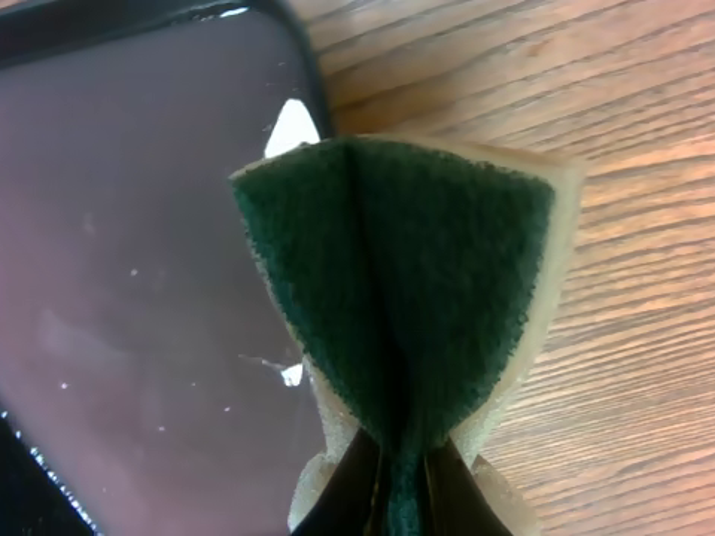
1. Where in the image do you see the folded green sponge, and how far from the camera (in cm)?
(398,268), 8.8 centimetres
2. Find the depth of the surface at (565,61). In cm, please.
15.6
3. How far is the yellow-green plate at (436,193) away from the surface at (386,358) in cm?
not found
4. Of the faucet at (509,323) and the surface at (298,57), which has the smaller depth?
no faucet visible
